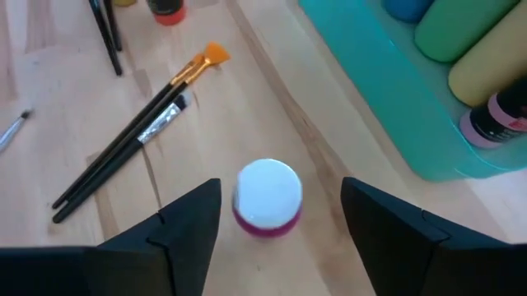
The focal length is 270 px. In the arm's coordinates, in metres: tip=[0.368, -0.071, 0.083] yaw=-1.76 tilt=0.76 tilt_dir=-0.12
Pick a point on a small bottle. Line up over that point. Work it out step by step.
Small bottle: pixel (268, 188)
Spot straight below the gripper: (286, 190)
Error right in the image ≈ -0.008 m
Error up in the image ≈ -0.002 m
Image right, in the arm's axes = (cos(yaw), sin(yaw)) = (cos(-1.76), sin(-1.76)) = (-0.188, -0.982)
Image up, in the arm's axes = (-sin(yaw), cos(yaw)) = (0.982, -0.188)
Move = error right × image right + error up × image up = -0.008 × (-0.188, -0.982) + (-0.002) × (0.982, -0.188) = (0.000, 0.008) m
New position = tip + move = (0.368, -0.071) + (0.000, 0.008) = (0.368, -0.063) m
Distance to move = √(0.000² + 0.008²) = 0.008 m
Lined up to begin with (within 0.02 m)? 0.008 < 0.02, so yes
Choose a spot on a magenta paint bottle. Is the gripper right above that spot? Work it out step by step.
Magenta paint bottle: pixel (492, 123)
Spot straight below the gripper: (286, 190)
Error right in the image ≈ 0.145 m
Error up in the image ≈ 0.060 m
Image right, in the arm's axes = (cos(yaw), sin(yaw)) = (cos(-1.76), sin(-1.76)) = (-0.188, -0.982)
Image up, in the arm's axes = (-sin(yaw), cos(yaw)) = (0.982, -0.188)
Move = error right × image right + error up × image up = 0.145 × (-0.188, -0.982) + 0.060 × (0.982, -0.188) = (0.032, -0.154) m
New position = tip + move = (0.368, -0.071) + (0.032, -0.154) = (0.400, -0.225) m
Distance to move = √(0.032² + (-0.154)²) = 0.157 m
Lined up (within 0.02 m)? 0.157 ≥ 0.02, so no
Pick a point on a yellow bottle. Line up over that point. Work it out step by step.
Yellow bottle: pixel (487, 69)
Spot straight below the gripper: (286, 190)
Error right in the image ≈ 0.150 m
Error up in the image ≈ 0.101 m
Image right, in the arm's axes = (cos(yaw), sin(yaw)) = (cos(-1.76), sin(-1.76)) = (-0.188, -0.982)
Image up, in the arm's axes = (-sin(yaw), cos(yaw)) = (0.982, -0.188)
Move = error right × image right + error up × image up = 0.150 × (-0.188, -0.982) + 0.101 × (0.982, -0.188) = (0.071, -0.166) m
New position = tip + move = (0.368, -0.071) + (0.071, -0.166) = (0.439, -0.237) m
Distance to move = √(0.071² + (-0.166)²) = 0.181 m
Lined up to begin with (within 0.02 m)? 0.181 ≥ 0.02, so no
